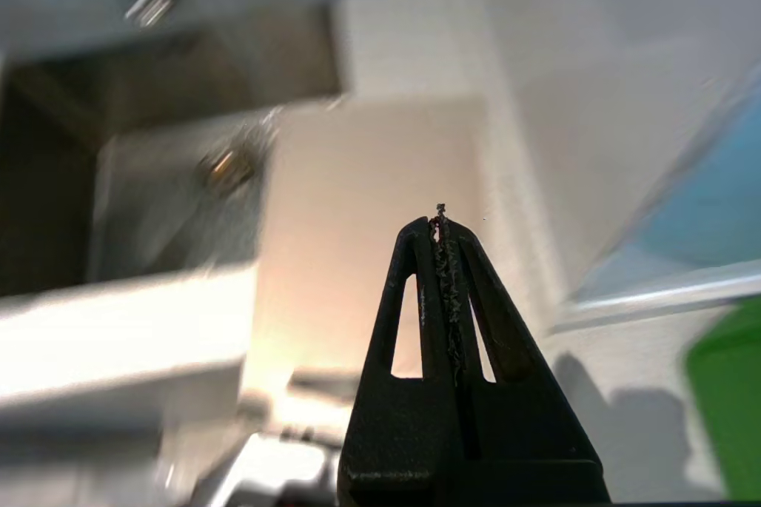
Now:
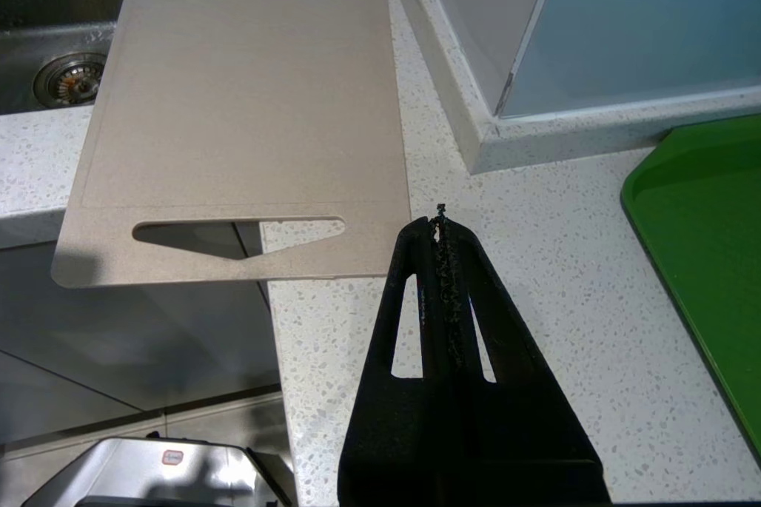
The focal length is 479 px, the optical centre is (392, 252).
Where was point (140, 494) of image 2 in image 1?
[278, 491]
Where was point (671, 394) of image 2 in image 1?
out of view
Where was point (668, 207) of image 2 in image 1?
[726, 375]
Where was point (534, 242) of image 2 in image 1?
[598, 403]
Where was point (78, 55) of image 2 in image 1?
[230, 149]
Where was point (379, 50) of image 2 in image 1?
[476, 203]
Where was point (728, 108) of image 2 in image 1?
out of view
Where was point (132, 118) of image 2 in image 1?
[286, 278]
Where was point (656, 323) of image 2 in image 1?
[699, 488]
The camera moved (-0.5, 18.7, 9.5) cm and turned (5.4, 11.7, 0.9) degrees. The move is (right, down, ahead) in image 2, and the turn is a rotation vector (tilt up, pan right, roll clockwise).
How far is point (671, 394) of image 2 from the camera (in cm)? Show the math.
In image 1: out of view, so can't triangulate
Estimated depth ≈ 30.7 cm
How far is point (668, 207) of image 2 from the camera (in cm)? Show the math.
In image 1: (726, 375)
Lens distortion: small
Corrected for the turn = (726, 375) rotated by (-5.4, -11.7, -0.9) degrees = (606, 404)
Disparity in y = 404 - 207 = 197 px
Pixels from centre = 404 - 252 = 152 px
Depth = (focal length × move down - pixels from centre × move ahead) / disparity = (479 × 18.7 - 152 × 9.5) / 197 = (8957.3 - 1444) / 197 = 7513.3 / 197 = 38.1 cm
